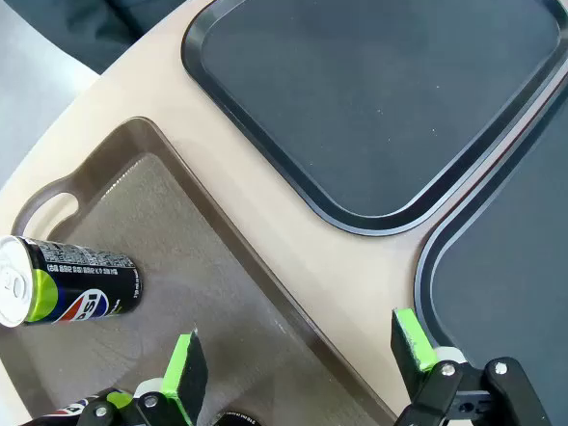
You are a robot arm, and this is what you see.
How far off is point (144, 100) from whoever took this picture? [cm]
28.4 centimetres
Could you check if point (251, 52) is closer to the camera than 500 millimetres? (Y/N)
Y
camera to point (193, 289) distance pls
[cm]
24.9 centimetres
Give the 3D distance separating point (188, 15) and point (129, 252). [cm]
22.6 centimetres
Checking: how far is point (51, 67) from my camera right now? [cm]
112.6 centimetres
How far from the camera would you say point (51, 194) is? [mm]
259 millimetres
